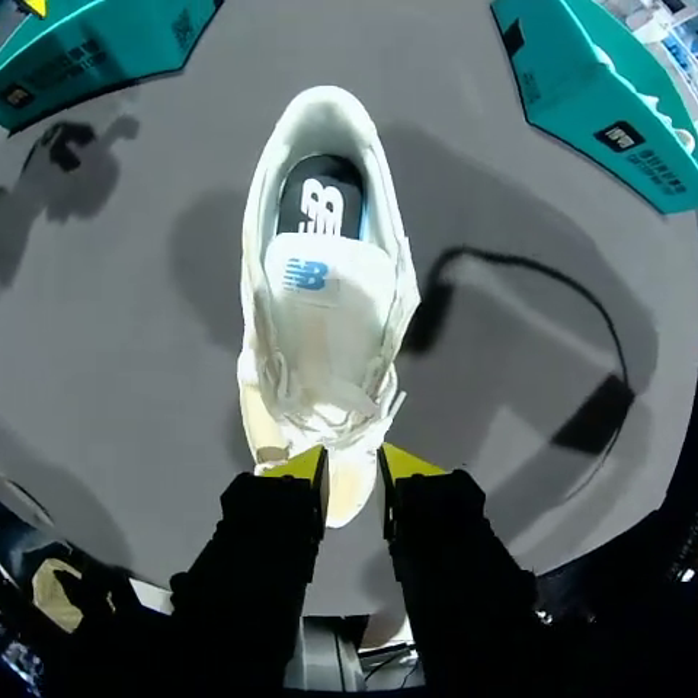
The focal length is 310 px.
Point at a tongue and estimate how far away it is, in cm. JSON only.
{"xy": [332, 284], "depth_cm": 14.7}
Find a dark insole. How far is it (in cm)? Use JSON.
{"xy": [327, 175], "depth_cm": 15.9}
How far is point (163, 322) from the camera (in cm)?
22.4
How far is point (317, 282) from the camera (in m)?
0.15
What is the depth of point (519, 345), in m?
0.27
